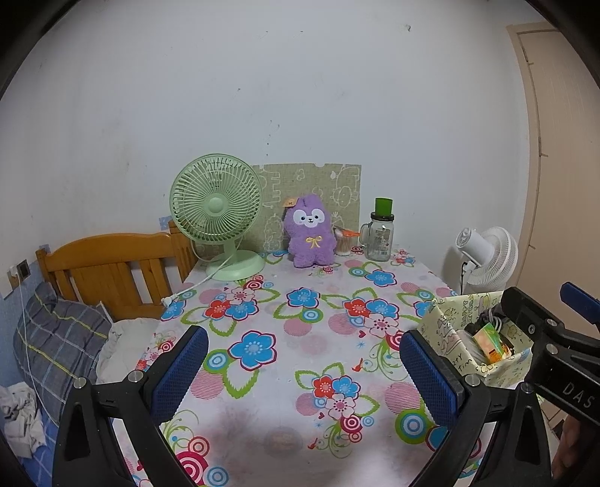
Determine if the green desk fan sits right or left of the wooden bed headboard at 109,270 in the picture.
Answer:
Right
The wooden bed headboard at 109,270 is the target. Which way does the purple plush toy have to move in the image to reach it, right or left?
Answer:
Left
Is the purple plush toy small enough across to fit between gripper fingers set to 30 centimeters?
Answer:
Yes
